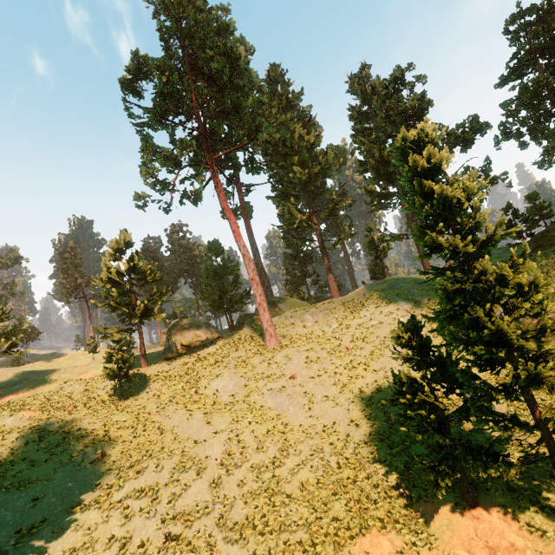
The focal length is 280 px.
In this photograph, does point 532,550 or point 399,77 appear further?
point 399,77

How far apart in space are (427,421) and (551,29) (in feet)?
113

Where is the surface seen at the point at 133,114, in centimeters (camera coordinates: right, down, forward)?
(-1665, -1885, 3200)

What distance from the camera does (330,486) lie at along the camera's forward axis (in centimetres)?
1563

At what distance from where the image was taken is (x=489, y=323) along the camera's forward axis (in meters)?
9.73

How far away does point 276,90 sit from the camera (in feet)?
195

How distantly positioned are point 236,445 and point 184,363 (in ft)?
49.8

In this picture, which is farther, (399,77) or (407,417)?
(399,77)

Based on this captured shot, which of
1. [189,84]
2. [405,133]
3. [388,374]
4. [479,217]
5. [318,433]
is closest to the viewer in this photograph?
[479,217]

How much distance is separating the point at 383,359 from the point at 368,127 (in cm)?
4240

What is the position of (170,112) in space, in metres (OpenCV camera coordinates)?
(-13.44, -20.72, 34.81)

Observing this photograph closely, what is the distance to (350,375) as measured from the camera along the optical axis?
23625 millimetres

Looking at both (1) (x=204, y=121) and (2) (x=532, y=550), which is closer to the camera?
(2) (x=532, y=550)

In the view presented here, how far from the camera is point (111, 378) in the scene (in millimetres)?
24797

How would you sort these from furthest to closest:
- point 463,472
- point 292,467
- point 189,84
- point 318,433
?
point 189,84
point 318,433
point 292,467
point 463,472

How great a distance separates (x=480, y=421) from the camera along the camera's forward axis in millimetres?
10812

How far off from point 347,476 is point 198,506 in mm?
8523

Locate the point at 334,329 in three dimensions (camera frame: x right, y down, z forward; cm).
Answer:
(648, 599, 3167)

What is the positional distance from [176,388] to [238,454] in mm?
10334

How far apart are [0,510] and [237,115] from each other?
3957 cm

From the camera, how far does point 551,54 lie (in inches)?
997

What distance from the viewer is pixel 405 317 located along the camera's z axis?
28.2 meters

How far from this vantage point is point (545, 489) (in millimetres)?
11734
